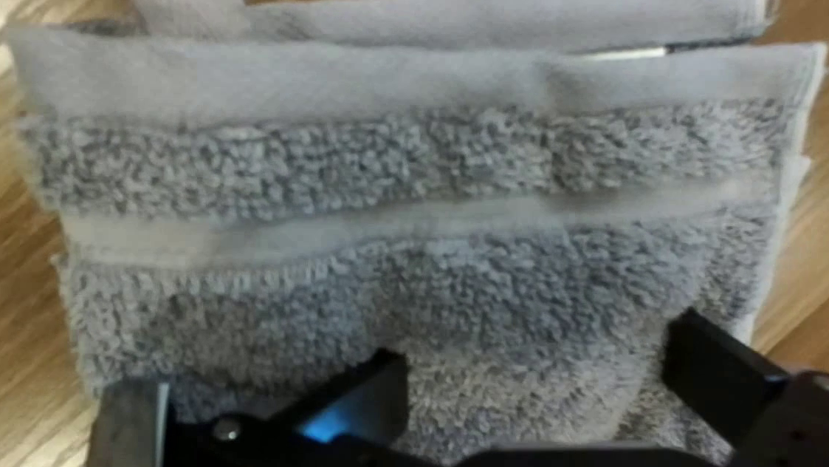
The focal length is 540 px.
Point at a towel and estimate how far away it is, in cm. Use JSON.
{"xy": [472, 208], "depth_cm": 12.8}
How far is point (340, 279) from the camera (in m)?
0.12
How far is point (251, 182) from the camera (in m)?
0.11
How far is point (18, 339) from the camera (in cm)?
12.0
